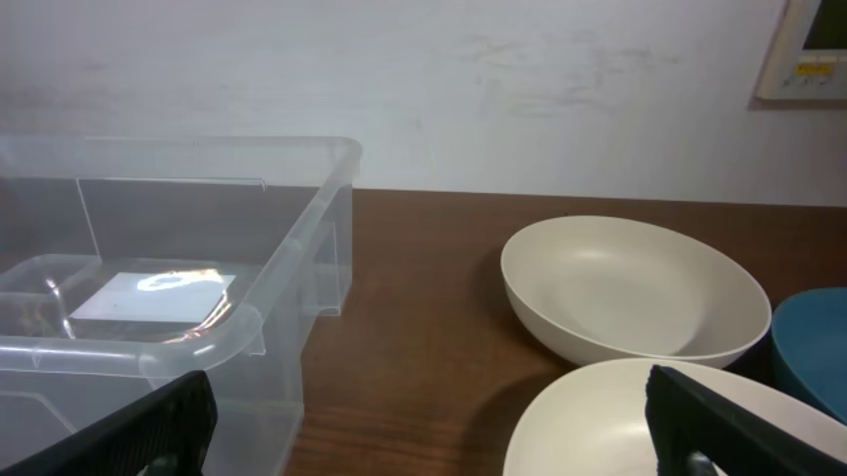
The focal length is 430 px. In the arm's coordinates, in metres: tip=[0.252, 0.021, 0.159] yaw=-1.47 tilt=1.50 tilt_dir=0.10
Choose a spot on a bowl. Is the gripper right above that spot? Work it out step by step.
Bowl: at (625, 291)
Going straight down, the gripper lands: below the picture
Offset right in the picture ≈ 0.195 m
Offset up in the picture ≈ 0.267 m
Picture right, in the arm's axes = (cos(yaw), sin(yaw)) = (cos(-1.47), sin(-1.47)) = (0.101, -0.995)
Picture up, in the arm's axes = (-sin(yaw), cos(yaw)) = (0.995, 0.101)
Move = offset right × picture right + offset up × picture up = 0.195 × (0.101, -0.995) + 0.267 × (0.995, 0.101) = (0.285, -0.167) m
Target = tip + move = (0.252, 0.021) + (0.285, -0.167) = (0.537, -0.146) m
Length of the move = √(0.285² + (-0.167)²) = 0.330 m
Lined up (within 0.02 m)? 0.330 ≥ 0.02, so no
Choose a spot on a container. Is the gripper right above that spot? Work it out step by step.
Container: at (178, 251)
Going straight down, the gripper lands: below the picture
Offset right in the picture ≈ -0.257 m
Offset up in the picture ≈ 0.320 m
Picture right, in the arm's axes = (cos(yaw), sin(yaw)) = (cos(-1.47), sin(-1.47)) = (0.101, -0.995)
Picture up, in the arm's axes = (-sin(yaw), cos(yaw)) = (0.995, 0.101)
Move = offset right × picture right + offset up × picture up = -0.257 × (0.101, -0.995) + 0.320 × (0.995, 0.101) = (0.292, 0.288) m
Target = tip + move = (0.252, 0.021) + (0.292, 0.288) = (0.544, 0.309) m
Length of the move = √(0.292² + 0.288²) = 0.410 m
Lined up (within 0.02 m)? 0.410 ≥ 0.02, so no
